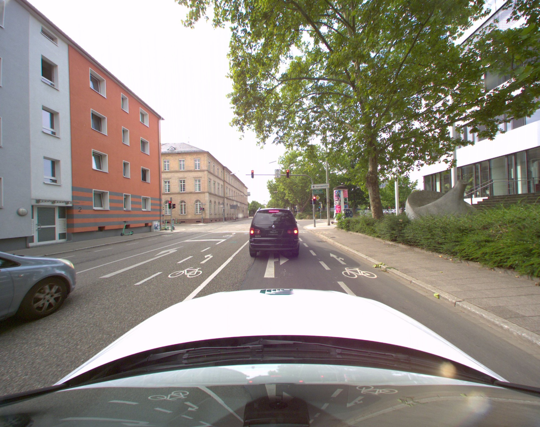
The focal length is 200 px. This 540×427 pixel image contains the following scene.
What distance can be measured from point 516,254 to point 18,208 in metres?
18.1

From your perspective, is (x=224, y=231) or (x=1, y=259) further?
(x=224, y=231)

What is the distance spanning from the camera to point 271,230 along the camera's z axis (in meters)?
6.60

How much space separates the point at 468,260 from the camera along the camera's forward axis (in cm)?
513

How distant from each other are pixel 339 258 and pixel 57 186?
1575cm

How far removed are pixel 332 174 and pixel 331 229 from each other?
3011 cm

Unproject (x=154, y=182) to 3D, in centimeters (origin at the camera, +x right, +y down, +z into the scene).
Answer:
(-1236, -305, 2096)

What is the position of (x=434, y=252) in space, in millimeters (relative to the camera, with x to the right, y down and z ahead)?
(4968, 1217, 6256)

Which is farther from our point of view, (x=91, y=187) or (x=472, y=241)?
(x=91, y=187)

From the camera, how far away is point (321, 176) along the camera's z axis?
135ft

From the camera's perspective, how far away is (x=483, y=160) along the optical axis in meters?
17.5

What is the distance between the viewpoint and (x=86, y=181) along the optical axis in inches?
527

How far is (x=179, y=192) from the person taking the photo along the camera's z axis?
39032 millimetres

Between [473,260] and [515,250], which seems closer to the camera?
[515,250]

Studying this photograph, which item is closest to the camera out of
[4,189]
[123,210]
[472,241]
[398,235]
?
[472,241]

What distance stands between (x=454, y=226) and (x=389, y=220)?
3.09m

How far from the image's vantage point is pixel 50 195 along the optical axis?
11282mm

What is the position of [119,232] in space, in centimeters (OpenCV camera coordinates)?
(-1246, 163, 1630)

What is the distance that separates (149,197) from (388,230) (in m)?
20.7

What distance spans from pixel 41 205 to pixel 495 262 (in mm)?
18522

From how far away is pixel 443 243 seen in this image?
576cm

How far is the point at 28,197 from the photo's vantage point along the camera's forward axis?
10.2m

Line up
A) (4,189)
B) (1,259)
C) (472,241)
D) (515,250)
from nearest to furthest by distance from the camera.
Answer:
1. (1,259)
2. (515,250)
3. (472,241)
4. (4,189)
